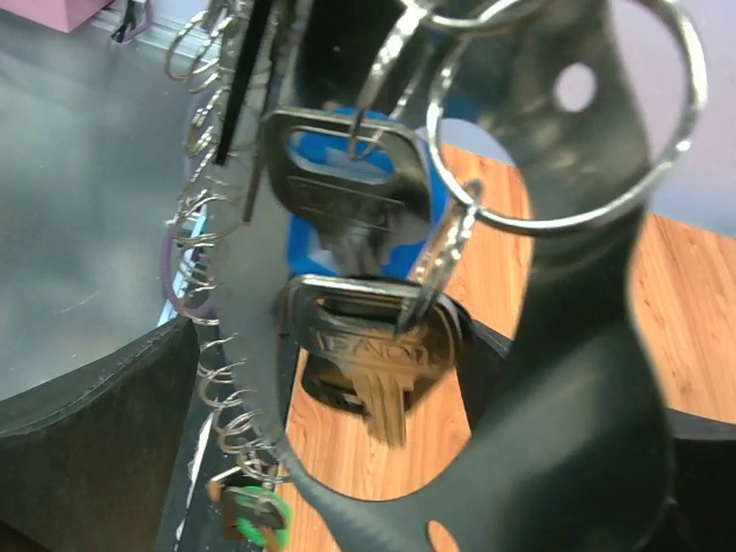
Estimate the distance from the camera to the surface at (10,76).
51.2 cm

How far off is the surface at (15,276) from whoever took this picture?
40.7 cm

Camera-wise, the surface at (702,365) or the surface at (109,432), which is closer?
the surface at (109,432)

Give me the range from the camera to the surface at (55,189).
46.2 cm

34 cm — is the surface at (153,270) closer than that to the camera? (Y/N)
N

Checking: how far is the surface at (186,267) from my camera right now?
46.6 cm

